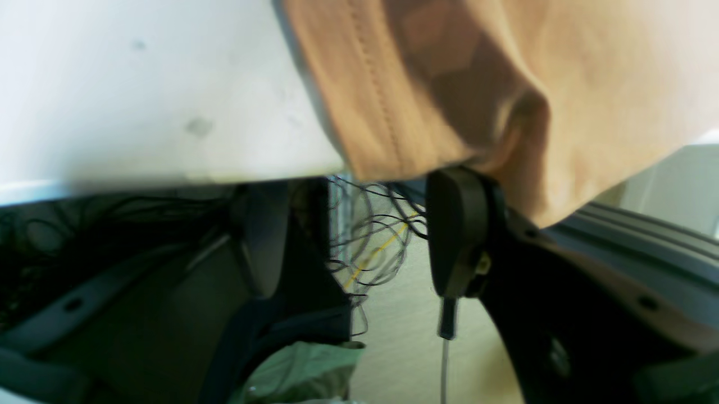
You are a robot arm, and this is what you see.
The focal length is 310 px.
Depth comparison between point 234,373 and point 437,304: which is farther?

Point 437,304, it's more distant.

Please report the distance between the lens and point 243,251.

Its depth is about 3.2 inches.

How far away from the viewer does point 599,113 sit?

Estimated at 4.6 inches.

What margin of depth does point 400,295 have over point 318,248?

I'd say 11.0 inches.

